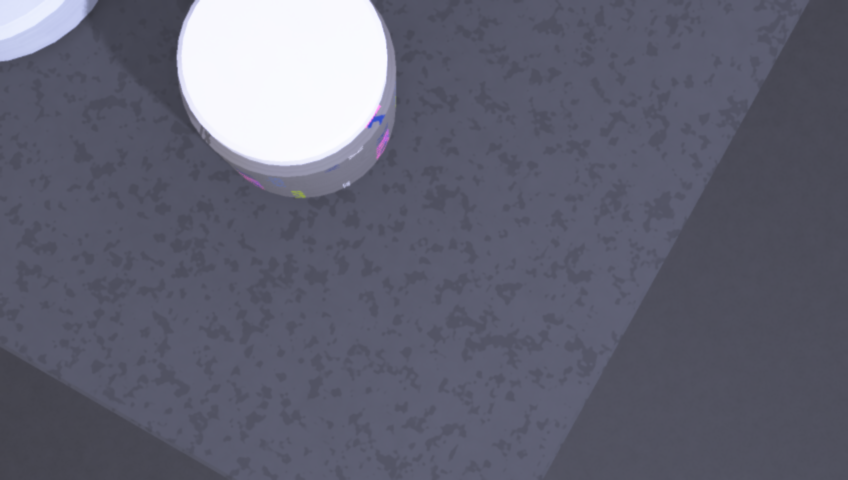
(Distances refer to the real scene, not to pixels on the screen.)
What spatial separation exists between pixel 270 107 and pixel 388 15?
119 mm

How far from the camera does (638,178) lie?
0.486 meters

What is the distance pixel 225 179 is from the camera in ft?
1.578

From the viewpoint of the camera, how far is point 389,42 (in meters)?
0.410

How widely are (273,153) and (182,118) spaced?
11.1cm

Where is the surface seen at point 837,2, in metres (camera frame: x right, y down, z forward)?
(0.432, -0.248, 1.165)

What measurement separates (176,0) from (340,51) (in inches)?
5.11

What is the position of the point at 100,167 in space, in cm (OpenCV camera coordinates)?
(-13.9, -3.1, 48.0)

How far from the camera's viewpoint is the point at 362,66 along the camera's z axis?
390mm

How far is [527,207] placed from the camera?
0.484 m

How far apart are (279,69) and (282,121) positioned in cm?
1.8

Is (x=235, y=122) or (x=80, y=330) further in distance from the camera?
(x=80, y=330)

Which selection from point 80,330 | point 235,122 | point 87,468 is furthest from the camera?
point 87,468

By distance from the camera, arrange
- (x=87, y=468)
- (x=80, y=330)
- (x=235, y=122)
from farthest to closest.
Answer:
(x=87, y=468) → (x=80, y=330) → (x=235, y=122)

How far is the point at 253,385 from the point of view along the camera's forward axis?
1.558 feet

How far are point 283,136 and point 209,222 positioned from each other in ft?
0.346

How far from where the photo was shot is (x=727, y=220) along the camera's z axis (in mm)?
1145

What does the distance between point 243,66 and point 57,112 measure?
0.133 metres

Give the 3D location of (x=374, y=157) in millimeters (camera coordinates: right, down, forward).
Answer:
(-20, -34, 461)

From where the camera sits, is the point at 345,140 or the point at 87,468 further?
the point at 87,468

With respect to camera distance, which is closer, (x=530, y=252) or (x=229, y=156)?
(x=229, y=156)

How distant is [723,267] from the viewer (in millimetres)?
1141

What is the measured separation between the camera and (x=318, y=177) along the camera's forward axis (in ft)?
1.380
